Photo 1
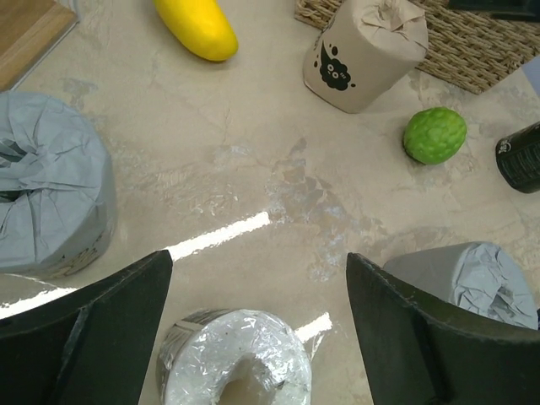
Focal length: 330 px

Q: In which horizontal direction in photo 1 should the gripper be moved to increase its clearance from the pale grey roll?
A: right
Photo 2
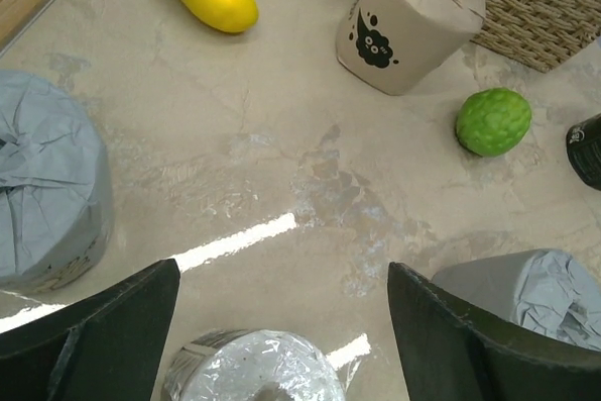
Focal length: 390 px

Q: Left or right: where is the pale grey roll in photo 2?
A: left
